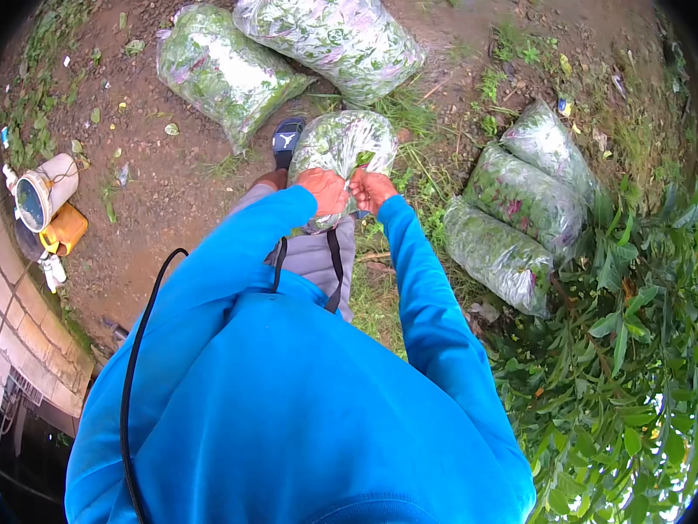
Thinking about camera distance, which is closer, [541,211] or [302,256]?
[302,256]

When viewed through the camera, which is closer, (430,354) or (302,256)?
(430,354)

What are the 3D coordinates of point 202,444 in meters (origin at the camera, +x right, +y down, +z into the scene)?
(-0.092, 0.113, 0.119)

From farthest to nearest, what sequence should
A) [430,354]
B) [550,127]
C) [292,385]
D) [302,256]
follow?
[550,127] → [302,256] → [430,354] → [292,385]

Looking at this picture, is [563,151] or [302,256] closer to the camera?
[302,256]

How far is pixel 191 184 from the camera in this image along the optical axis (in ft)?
3.389

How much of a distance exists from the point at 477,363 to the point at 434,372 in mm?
58

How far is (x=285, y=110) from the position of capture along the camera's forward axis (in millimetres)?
891

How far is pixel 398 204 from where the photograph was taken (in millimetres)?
463

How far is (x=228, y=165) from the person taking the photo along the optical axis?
0.983 metres

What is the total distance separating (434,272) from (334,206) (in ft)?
0.700

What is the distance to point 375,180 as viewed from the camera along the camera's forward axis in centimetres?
47.7

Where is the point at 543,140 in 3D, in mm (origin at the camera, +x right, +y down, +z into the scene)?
(819, -523, 824)

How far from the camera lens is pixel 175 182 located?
0.985 meters

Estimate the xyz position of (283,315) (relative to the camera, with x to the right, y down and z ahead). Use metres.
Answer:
(-0.070, 0.057, 0.277)

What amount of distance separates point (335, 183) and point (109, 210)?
4.430 ft

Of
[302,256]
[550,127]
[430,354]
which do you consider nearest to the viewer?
[430,354]

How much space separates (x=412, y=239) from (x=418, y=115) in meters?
0.768

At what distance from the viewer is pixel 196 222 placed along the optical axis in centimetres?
113.0

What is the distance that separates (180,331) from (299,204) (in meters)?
0.286

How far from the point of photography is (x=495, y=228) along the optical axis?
1.025 meters

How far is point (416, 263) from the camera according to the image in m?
0.423

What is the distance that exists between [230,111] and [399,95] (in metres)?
0.617
